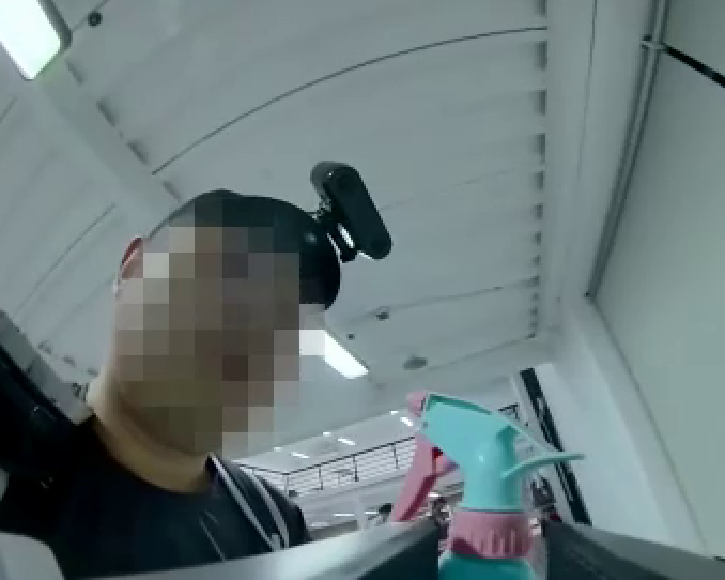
Tell me which of point [480, 309] and the collar located at [488, 540] sits nearer to the lens. Use a full sentence. -> When point [480, 309] and the collar located at [488, 540] are compared by distance to the camera, the closer is the collar located at [488, 540].
depth from camera for point [679, 388]
Use a full sentence. -> The distance between the camera and point [679, 388] comes out to 1.09m.
What's the camera depth reading for point [495, 95]? Use a full sentence. -> From the lens, point [495, 95] is about 1.45m away.
checking depth order, point [411, 290] or point [358, 144] nearer the camera? Use a full sentence. -> Of point [411, 290] and point [358, 144], the camera is closer to point [358, 144].
What's the distance from my viewpoint to point [621, 287]? Use a full sentence. -> The distance from the camera to point [621, 287] is 1.61m.
Estimate depth: point [537, 262]. Use a full sentence. -> Along the camera's viewing axis, point [537, 262] is 2.29m out.
I'd like to know the distance between point [480, 309] and the collar located at [488, 540]. Use a full sentence. -> Point [480, 309] and the collar located at [488, 540] are 2.79m apart.
